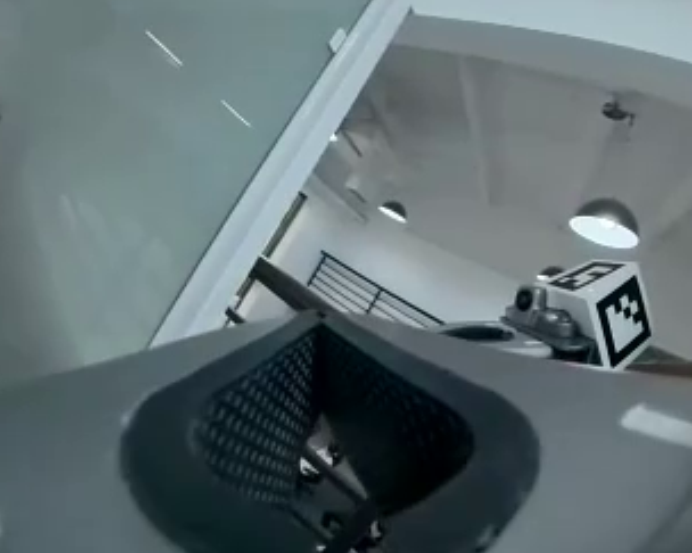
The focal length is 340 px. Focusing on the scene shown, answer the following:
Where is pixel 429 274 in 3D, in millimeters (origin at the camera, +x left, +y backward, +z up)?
(-1622, -6889, 7)

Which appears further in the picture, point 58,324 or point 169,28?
point 58,324

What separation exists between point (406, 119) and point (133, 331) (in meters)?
4.535

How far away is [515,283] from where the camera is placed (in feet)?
20.746

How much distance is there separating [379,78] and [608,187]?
3.330m

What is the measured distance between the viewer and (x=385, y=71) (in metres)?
3.619

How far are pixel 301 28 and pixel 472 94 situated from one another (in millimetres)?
3245

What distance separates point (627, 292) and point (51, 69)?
0.849 m

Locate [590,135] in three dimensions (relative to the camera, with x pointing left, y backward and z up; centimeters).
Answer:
(-266.0, -306.4, 129.6)

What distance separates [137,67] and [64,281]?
529 millimetres

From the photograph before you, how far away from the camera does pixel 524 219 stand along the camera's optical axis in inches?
230.42

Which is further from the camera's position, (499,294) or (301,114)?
(499,294)

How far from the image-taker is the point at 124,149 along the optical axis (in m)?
0.629

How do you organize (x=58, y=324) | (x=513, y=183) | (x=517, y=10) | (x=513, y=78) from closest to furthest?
(x=58, y=324) < (x=517, y=10) < (x=513, y=78) < (x=513, y=183)

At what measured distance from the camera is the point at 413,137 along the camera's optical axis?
4.874 m

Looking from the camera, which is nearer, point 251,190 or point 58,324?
point 58,324

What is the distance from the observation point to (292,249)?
281.33 inches

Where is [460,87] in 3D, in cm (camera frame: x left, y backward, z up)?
(-133.9, -333.2, 201.3)

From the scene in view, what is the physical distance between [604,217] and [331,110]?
6.944 ft

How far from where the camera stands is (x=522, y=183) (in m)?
4.740

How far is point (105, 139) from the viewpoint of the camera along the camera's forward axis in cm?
58.6

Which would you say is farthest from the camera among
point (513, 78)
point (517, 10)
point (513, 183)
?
point (513, 183)

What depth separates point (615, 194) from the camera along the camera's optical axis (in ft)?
12.681
